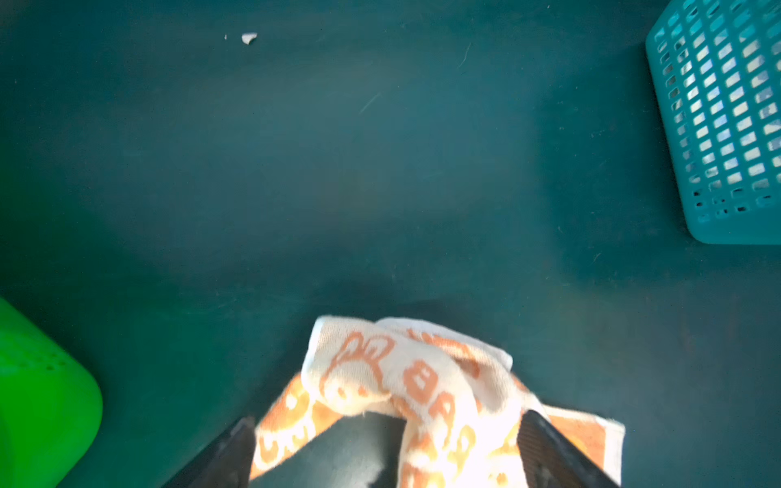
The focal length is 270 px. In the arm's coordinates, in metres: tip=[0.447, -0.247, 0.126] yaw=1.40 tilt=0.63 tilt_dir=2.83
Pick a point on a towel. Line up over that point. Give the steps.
Towel: at (406, 380)
Going straight down, the gripper lands at: (374, 377)
Offset right in the picture ≈ 0.016 m
Offset up in the picture ≈ 0.000 m
Picture right, in the arm's axes = (cos(yaw), sin(yaw)) = (cos(1.40), sin(1.40)) = (0.170, 0.985)
Picture up, in the arm's axes = (-sin(yaw), cos(yaw)) = (-0.985, 0.170)
Move = offset right * picture right + offset up * picture up = 0.016 * (0.170, 0.985) + 0.000 * (-0.985, 0.170) = (0.003, 0.016) m
New position = tip + move = (0.447, -0.247) + (0.003, 0.016) = (0.450, -0.231) m
Distance to move = sqrt(0.003^2 + 0.016^2) = 0.016 m
Already lined up (within 0.02 m)? 0.016 < 0.02, so yes
